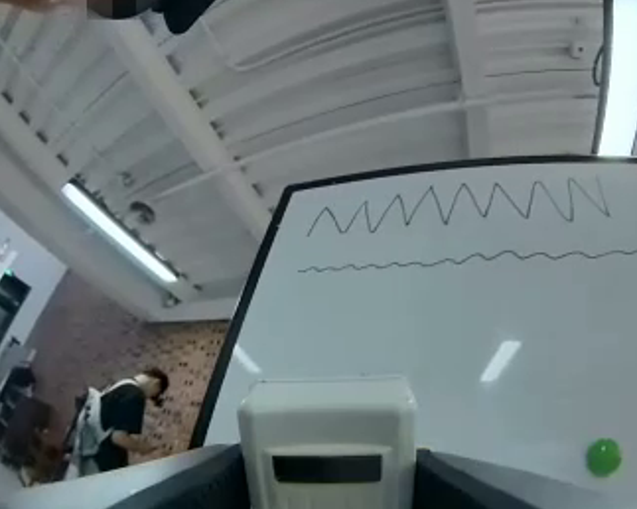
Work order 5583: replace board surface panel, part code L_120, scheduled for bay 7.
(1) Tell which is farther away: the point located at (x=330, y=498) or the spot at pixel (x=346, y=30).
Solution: That would be the spot at pixel (x=346, y=30).
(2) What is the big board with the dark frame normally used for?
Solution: It is normally used for writing or drawing with markers that can be wiped off.
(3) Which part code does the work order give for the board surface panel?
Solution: The work order gives the part code L_120.
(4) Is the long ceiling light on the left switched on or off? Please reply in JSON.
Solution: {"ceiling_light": "on"}
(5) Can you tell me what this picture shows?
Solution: A tilted view looks up at a whiteboard with a zigzag line and a wavy line drawn on it, with a white device at the bottom, a green round object on the board, and a person standing by a brick wall in the background.
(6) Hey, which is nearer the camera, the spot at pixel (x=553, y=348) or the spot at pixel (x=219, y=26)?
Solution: That would be the spot at pixel (x=553, y=348).
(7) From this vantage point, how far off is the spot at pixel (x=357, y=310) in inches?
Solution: Close to 13.7 in.
